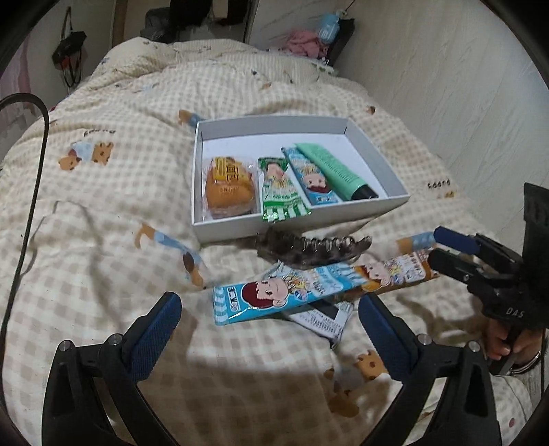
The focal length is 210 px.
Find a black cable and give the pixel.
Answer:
(39, 174)

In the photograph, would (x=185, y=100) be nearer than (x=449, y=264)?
No

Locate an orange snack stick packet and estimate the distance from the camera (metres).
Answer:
[394, 274], 0.195 metres

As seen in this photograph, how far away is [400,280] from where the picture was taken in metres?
0.189

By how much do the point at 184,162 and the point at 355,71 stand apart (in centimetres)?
138.1

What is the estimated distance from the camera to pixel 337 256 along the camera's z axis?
211 mm

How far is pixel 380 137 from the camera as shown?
1.125ft

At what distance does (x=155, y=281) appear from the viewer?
0.420ft

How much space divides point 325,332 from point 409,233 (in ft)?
0.542

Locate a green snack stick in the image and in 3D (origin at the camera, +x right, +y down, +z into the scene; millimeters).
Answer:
(281, 188), at (14, -50, 226)

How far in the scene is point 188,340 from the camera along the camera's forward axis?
118mm

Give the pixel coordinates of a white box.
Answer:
(301, 220)

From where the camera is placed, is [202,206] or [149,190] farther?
[202,206]

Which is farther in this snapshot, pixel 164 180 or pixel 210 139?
pixel 210 139

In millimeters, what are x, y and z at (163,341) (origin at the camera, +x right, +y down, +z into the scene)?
(-50, 50, 81)

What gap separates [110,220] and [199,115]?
0.236 metres

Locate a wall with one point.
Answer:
(445,86)

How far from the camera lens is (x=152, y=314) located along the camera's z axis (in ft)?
0.267

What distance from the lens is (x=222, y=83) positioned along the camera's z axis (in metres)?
0.318

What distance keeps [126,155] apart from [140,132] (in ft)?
0.181

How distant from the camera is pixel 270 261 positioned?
0.707 ft

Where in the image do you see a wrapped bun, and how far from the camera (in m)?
(229, 187), 0.215 m

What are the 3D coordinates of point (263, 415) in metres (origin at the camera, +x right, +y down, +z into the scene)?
(-0.003, 0.108, 0.091)
